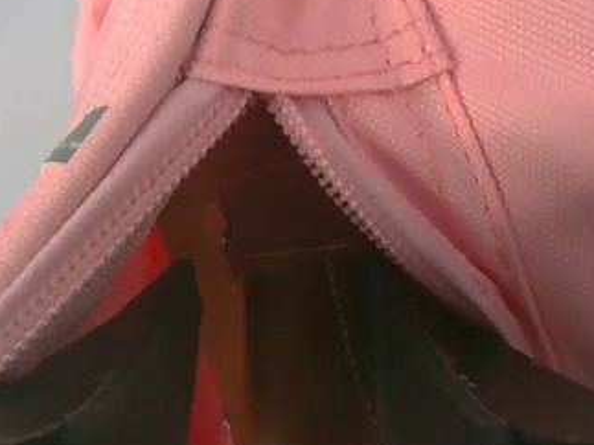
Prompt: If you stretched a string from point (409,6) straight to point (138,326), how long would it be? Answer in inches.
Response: roughly 2.3 in

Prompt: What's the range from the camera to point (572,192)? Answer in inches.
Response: Roughly 3.5 in from the viewpoint.

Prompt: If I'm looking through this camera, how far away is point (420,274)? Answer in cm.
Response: Looks like 9.8 cm.

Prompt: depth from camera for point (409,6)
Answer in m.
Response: Maybe 0.088 m.

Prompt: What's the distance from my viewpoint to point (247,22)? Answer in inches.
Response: Around 3.4 in.

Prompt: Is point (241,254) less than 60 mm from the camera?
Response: No.

